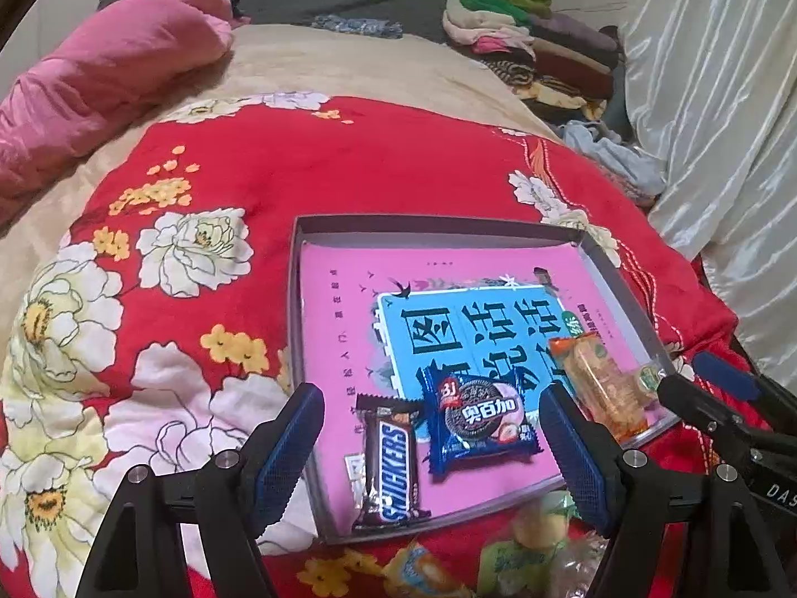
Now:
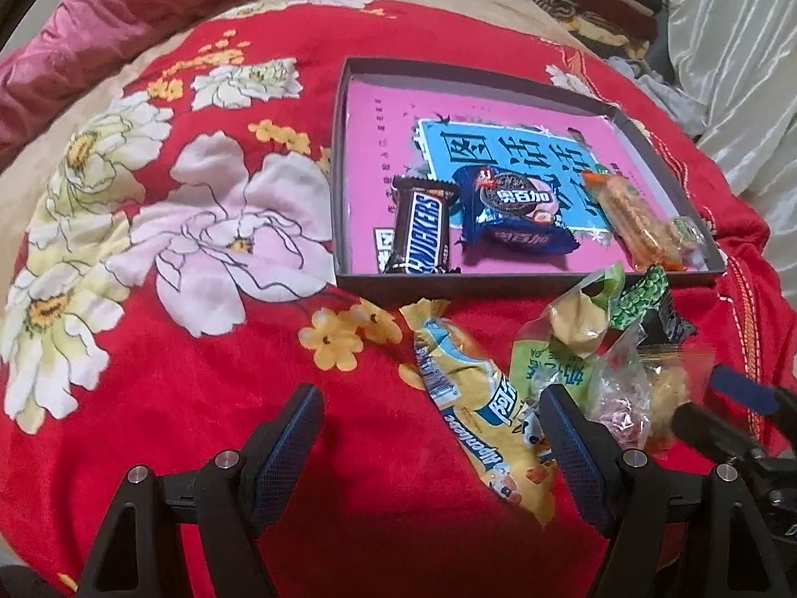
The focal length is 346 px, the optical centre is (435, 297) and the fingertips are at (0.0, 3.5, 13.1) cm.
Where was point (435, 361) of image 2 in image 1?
[415, 596]
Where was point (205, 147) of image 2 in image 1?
[160, 358]
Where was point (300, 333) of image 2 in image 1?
[297, 575]
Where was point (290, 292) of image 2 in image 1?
[280, 547]
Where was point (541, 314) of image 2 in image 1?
[504, 528]
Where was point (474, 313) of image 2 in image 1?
[444, 539]
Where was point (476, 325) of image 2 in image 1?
[446, 549]
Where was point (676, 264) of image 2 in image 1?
[639, 427]
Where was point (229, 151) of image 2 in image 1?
[185, 365]
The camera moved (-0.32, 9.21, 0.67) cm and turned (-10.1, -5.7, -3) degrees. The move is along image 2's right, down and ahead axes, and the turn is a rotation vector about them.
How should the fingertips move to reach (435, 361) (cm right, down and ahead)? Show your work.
Same point in image 1: (415, 596)
Lens distortion: too large to triangulate
Depth by eye ≈ 13.4 cm
Right of the camera = (x - centre x) · depth / focal length = (435 - 435) · 13.4 / 346 = 0.0 cm
Down from the camera = (y - centre y) · depth / focal length = (361 - 297) · 13.4 / 346 = 2.5 cm
Offset = (right, down, depth) - fingertips = (0.0, 2.5, 13.4) - (0.0, 3.5, 13.1) = (0.0, -1.0, 0.3) cm
Would the fingertips close on that exact spot? maybe
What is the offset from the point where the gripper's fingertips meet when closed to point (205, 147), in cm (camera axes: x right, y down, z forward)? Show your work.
Same point in image 1: (160, 358)
Lens distortion: too large to triangulate
Depth by eye ≈ 16.4 cm
Right of the camera ≈ -14.2 cm
Down from the camera ≈ -9.3 cm
Offset = (right, down, depth) - fingertips = (-14.2, -9.3, 16.4) - (0.0, 3.5, 13.1) = (-14.2, -12.8, 3.3) cm
Would the fingertips close on that exact spot? no
